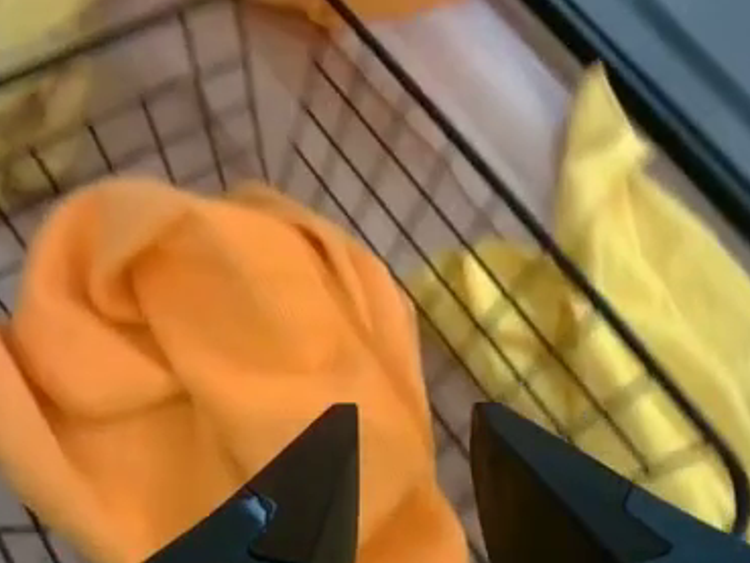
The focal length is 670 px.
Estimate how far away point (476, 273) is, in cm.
34.2
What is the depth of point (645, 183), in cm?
39.5
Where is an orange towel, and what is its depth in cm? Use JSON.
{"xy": [212, 320], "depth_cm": 25.4}
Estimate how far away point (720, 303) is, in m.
0.371
